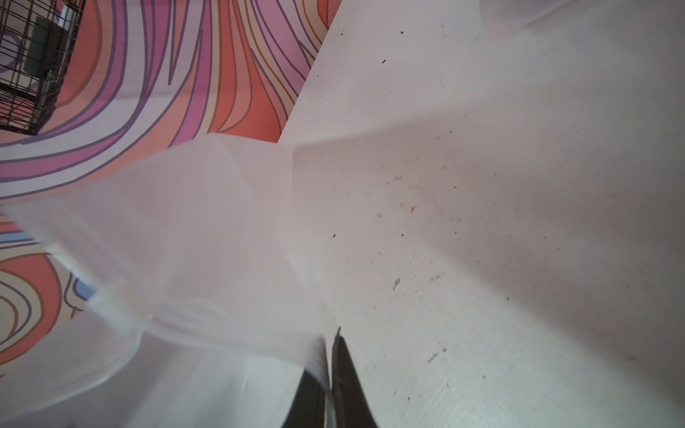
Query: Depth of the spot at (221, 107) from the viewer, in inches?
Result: 16.4
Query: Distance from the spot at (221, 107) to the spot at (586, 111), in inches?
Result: 17.8
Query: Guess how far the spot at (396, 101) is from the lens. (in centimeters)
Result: 25.8
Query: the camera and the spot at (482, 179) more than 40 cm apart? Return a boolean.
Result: false
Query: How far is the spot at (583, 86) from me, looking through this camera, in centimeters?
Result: 14.8
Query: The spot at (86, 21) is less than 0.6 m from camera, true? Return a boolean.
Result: true
